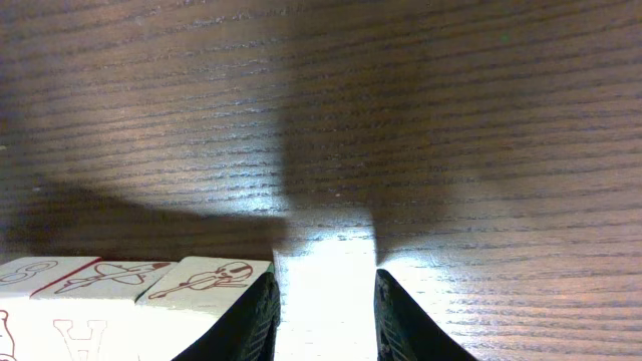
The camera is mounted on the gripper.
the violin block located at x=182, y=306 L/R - Left
